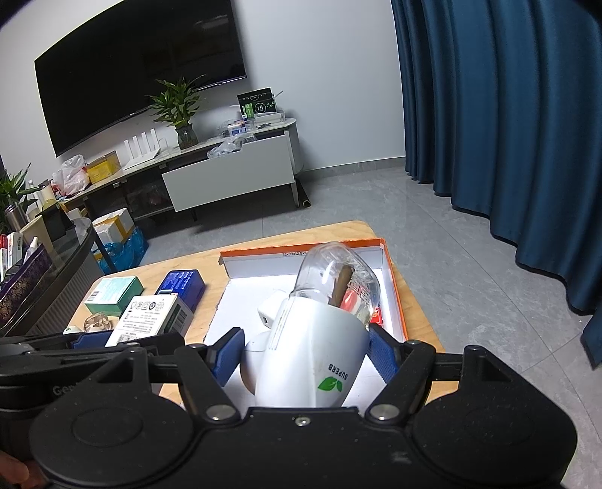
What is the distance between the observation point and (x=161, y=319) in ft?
0.544

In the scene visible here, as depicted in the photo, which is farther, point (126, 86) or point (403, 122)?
point (403, 122)

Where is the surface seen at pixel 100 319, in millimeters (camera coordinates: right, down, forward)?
(-316, 86, 348)

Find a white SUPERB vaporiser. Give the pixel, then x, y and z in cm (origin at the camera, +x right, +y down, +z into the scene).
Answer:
(312, 349), at (0.3, 3.2, 10.2)

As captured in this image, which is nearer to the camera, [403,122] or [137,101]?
[137,101]

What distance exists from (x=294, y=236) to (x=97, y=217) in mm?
1425

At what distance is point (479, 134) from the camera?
35.97 inches

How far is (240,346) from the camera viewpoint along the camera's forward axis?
0.126 metres

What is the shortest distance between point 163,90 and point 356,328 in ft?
5.489

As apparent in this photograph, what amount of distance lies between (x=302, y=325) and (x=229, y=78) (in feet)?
5.176

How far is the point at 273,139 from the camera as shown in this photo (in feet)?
3.698

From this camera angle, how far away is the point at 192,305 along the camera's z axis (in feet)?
1.192

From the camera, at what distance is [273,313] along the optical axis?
0.294 meters

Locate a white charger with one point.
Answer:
(270, 310)

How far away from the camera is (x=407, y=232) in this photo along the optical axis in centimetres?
111.5

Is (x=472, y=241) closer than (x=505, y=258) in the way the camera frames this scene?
No

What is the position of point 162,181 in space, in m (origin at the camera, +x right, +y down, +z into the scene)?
(-0.728, -0.425, 1.276)

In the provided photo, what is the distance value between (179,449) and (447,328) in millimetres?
800

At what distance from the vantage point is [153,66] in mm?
1098
